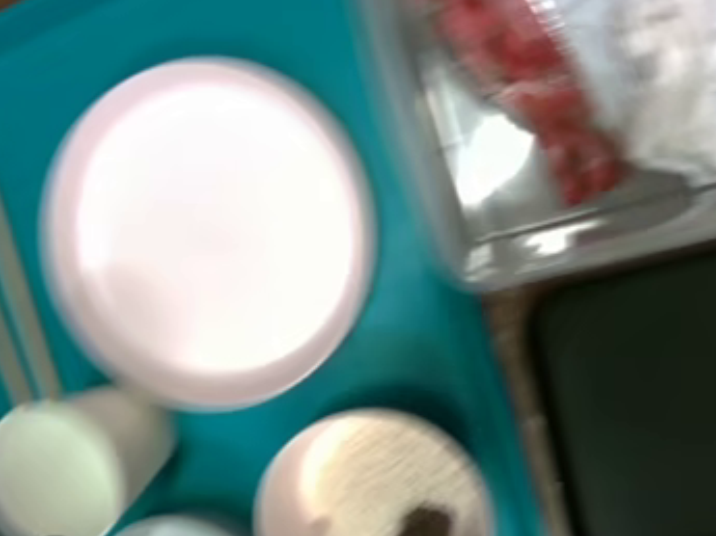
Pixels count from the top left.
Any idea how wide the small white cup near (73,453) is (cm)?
Roughly 9.4 centimetres
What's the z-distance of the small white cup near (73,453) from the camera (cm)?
Roughly 32.8 centimetres
